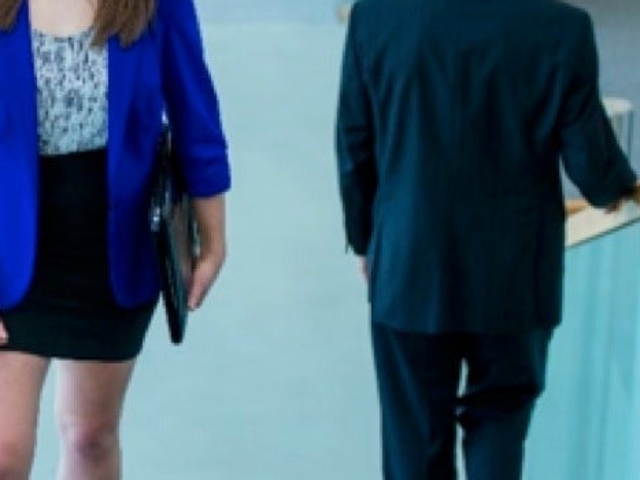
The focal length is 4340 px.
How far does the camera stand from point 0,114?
630 centimetres

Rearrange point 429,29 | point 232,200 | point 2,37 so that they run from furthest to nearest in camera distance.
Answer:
point 232,200 → point 429,29 → point 2,37

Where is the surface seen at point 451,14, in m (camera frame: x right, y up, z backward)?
(0.23, 0.39, -7.50)

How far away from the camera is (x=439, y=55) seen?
7492 millimetres

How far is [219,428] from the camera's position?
11.5 metres

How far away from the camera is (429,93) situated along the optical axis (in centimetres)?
752

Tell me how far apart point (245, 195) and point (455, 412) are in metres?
5.66

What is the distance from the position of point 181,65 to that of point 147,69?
0.15m

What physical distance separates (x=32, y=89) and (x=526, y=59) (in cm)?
136

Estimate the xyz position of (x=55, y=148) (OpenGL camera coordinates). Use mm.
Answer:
(-391, 135, -6404)

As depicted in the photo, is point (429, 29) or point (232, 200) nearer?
point (429, 29)

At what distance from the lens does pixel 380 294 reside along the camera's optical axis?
778 centimetres

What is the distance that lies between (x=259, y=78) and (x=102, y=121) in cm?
889

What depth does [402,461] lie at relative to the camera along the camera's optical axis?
8107mm

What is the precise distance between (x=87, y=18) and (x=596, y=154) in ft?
4.70

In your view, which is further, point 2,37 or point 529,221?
point 529,221

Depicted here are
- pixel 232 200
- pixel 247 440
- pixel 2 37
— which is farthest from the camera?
pixel 232 200

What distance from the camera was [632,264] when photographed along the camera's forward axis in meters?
8.41

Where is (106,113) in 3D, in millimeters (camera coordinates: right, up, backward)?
(-315, 187, -6391)

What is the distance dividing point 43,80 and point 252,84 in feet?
29.1

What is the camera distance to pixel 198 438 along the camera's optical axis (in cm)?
1141

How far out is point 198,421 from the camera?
11.6 meters

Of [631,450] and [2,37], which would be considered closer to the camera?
[2,37]
